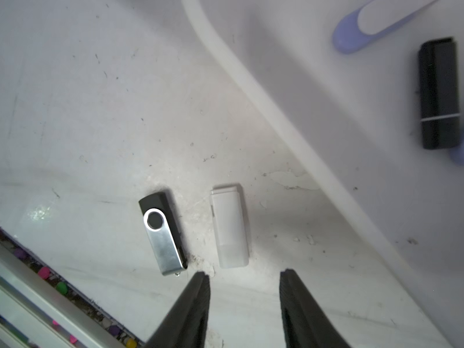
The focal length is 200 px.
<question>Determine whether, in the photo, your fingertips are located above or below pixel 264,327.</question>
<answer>above</answer>
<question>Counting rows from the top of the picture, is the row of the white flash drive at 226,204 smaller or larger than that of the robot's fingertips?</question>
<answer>smaller</answer>
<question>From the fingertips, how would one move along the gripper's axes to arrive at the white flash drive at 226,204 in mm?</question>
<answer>13 left; 10 up; 45 forward</answer>
